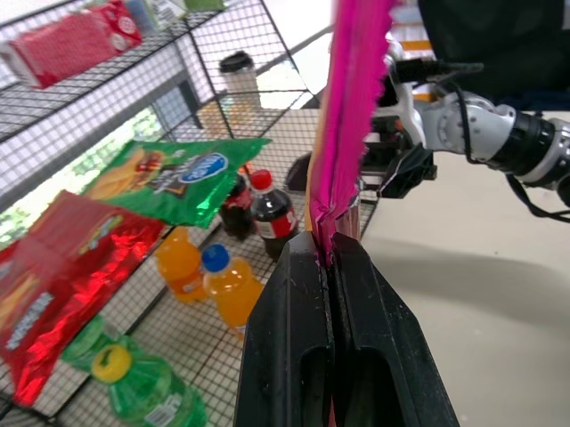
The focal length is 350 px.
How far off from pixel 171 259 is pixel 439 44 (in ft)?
3.245

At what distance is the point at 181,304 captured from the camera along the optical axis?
0.509 m

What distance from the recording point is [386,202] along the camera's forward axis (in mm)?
556

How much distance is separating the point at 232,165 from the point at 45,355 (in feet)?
0.670

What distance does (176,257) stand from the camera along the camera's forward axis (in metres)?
0.458

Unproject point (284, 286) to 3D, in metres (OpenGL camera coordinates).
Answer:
(0.000, -0.014, -0.070)

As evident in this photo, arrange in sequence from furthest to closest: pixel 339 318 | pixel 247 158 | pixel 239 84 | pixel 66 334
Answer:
pixel 239 84, pixel 247 158, pixel 66 334, pixel 339 318

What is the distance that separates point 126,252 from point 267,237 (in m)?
0.239

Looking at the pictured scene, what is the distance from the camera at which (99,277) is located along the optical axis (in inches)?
10.09

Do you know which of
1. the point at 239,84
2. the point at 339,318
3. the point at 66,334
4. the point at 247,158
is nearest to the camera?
the point at 339,318

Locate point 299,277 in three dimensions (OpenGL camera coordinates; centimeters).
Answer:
(0.3, -1.3, -7.2)

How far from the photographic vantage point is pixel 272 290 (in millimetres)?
72

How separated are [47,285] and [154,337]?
0.245 meters

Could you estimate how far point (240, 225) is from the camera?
1.801 ft

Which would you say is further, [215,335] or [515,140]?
[215,335]

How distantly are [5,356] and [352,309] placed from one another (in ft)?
0.910

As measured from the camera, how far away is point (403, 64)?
0.274 m

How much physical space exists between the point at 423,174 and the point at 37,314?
1.083 feet

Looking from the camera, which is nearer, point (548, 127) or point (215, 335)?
point (548, 127)

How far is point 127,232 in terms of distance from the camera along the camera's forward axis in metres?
0.276

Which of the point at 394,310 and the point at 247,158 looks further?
the point at 247,158

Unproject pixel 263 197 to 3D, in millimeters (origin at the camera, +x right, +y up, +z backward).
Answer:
(-29, 23, -460)

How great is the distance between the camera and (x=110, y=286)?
257mm
